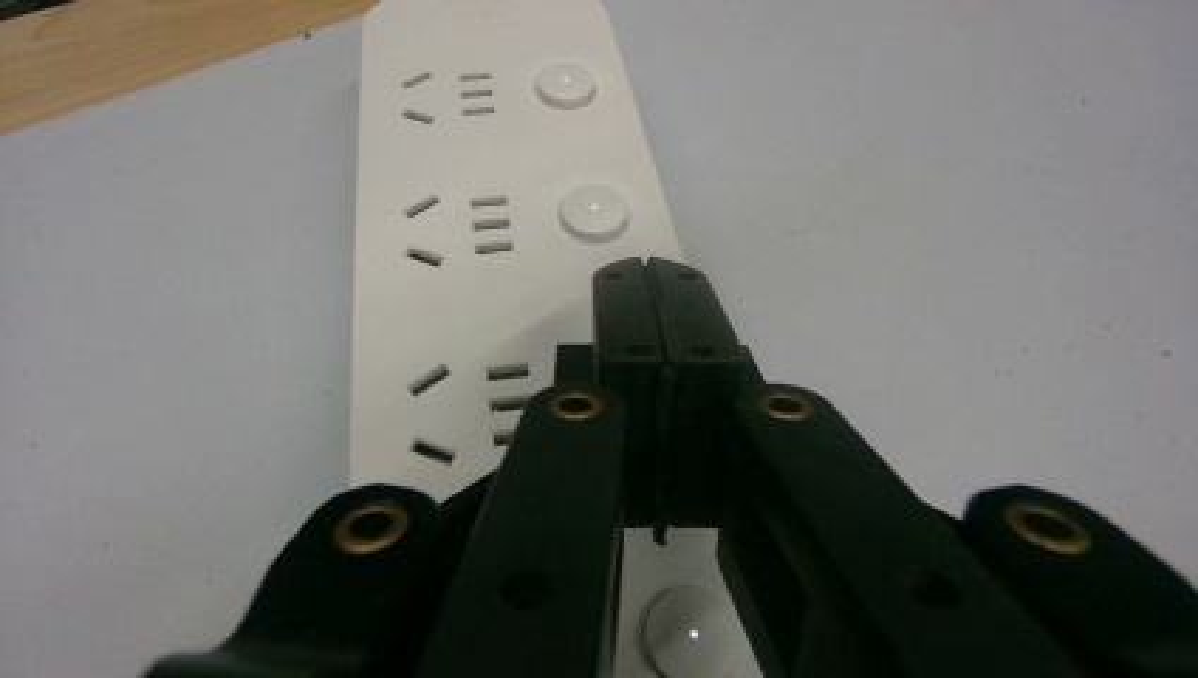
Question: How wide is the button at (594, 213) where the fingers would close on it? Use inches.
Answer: Around 0.6 in.

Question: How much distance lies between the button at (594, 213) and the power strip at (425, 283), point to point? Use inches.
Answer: Around 1.5 in.

